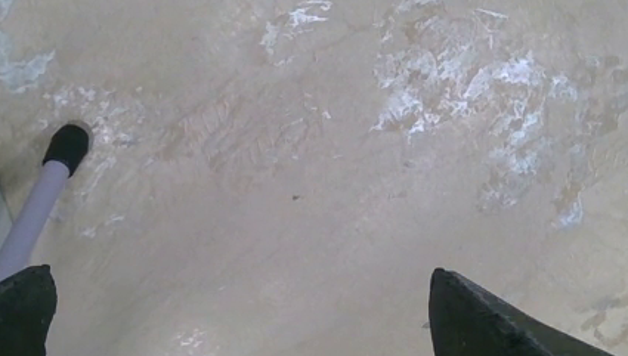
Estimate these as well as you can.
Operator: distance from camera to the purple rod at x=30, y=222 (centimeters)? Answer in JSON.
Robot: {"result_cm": 29.7}
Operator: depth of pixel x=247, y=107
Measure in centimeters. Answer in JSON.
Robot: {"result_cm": 36.0}
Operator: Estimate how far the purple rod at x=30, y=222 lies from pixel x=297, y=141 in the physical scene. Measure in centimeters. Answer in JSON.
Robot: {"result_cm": 15.2}
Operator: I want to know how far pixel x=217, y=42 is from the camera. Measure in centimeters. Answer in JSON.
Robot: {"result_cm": 35.0}
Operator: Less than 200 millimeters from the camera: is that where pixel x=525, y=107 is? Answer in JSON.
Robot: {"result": false}
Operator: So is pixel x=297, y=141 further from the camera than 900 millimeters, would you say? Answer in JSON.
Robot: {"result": false}
